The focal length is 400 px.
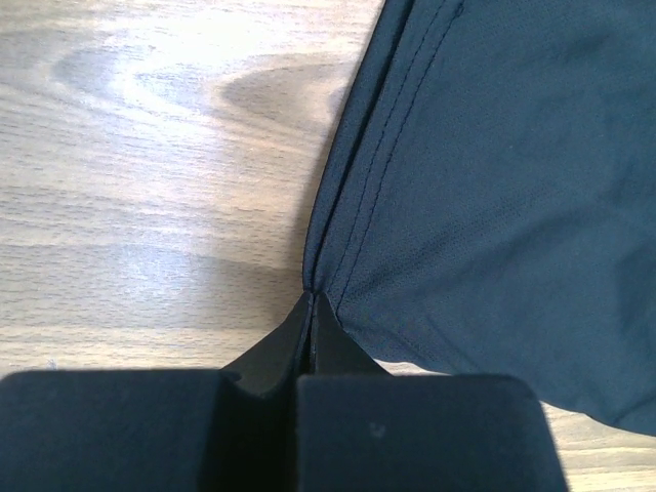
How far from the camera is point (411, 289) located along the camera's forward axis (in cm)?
16.1

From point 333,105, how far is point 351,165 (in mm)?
22

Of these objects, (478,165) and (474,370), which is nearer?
(478,165)

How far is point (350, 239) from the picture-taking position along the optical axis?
152 millimetres

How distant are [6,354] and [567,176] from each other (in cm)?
22.8

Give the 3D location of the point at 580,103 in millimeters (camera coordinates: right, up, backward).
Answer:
(97, 57, -153)

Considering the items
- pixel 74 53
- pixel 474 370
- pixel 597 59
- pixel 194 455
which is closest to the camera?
pixel 194 455

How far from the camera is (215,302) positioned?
0.512ft

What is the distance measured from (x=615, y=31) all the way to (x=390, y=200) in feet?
0.339

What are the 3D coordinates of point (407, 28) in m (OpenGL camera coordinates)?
(0.026, 0.074, -0.133)

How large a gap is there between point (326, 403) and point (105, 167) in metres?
0.135

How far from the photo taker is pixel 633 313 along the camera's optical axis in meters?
0.189

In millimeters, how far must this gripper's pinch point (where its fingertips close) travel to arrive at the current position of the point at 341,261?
19

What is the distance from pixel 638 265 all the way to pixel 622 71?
0.283ft

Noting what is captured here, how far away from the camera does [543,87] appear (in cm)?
14.9

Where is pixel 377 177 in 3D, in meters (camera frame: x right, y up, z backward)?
(0.017, 0.027, -0.148)

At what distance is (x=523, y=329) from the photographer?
17.9 centimetres

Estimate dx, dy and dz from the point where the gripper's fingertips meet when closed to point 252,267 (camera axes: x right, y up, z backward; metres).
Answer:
(-0.024, 0.013, -0.005)

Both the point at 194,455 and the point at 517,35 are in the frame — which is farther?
the point at 517,35

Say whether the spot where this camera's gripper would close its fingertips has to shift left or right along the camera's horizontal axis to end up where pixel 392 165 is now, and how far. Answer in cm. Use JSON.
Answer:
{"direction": "right", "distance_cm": 2.9}

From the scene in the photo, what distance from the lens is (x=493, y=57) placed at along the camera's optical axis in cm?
14.3

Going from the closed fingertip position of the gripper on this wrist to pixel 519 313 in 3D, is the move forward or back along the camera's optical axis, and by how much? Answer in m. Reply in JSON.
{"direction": "forward", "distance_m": 0.027}

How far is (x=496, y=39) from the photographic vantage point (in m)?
0.141

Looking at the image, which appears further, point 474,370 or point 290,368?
point 474,370

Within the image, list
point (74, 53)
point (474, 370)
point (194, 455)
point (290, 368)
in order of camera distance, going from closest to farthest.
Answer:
point (194, 455) < point (290, 368) < point (74, 53) < point (474, 370)

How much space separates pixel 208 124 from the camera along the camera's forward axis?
0.136 meters

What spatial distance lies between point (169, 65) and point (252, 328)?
0.099 metres
